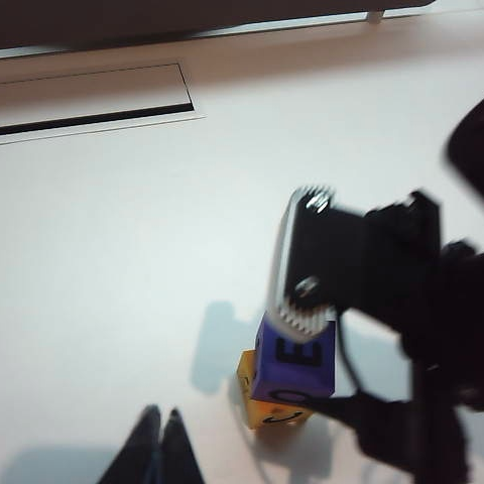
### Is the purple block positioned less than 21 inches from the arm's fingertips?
Yes.

